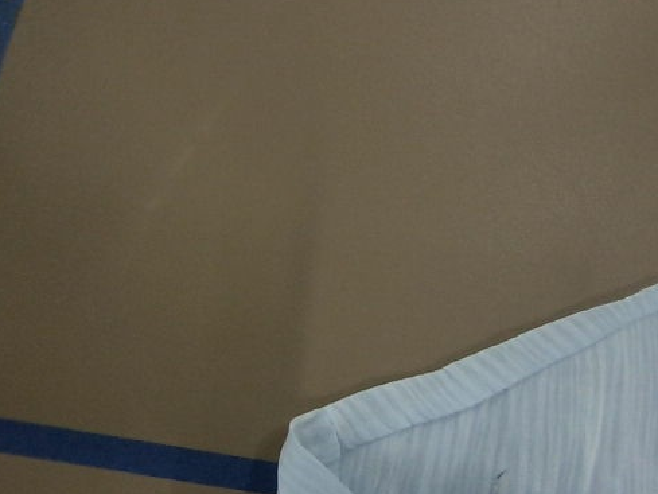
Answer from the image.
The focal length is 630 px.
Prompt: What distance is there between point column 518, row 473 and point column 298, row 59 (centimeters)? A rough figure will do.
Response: About 16 cm.

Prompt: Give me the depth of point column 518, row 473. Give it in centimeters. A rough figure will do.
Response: About 20 cm.

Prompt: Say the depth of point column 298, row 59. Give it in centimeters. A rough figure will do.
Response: About 23 cm.

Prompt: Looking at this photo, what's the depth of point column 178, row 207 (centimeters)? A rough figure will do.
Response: About 21 cm.

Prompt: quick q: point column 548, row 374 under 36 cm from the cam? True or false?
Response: True.

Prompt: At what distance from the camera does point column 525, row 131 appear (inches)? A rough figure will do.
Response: About 9 in.

